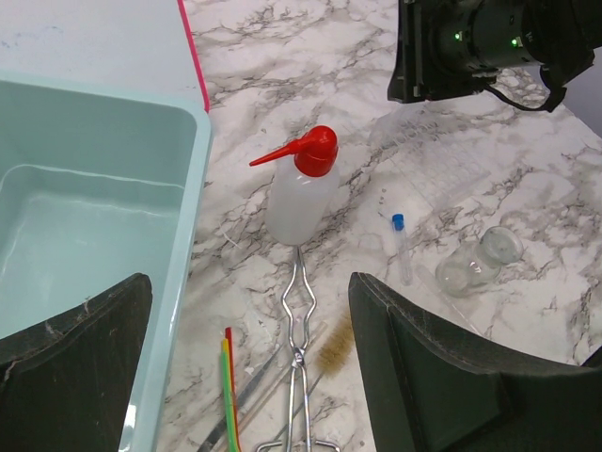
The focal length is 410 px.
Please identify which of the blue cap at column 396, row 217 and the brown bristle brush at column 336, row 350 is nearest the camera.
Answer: The brown bristle brush is in front.
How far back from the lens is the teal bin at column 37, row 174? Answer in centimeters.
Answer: Depth: 40.0 cm.
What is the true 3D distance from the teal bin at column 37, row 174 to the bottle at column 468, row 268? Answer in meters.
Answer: Close to 0.435 m.
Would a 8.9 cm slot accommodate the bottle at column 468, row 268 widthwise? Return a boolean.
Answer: True
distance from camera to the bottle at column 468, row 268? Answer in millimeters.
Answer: The camera is 396 mm from the bottle at column 468, row 268.
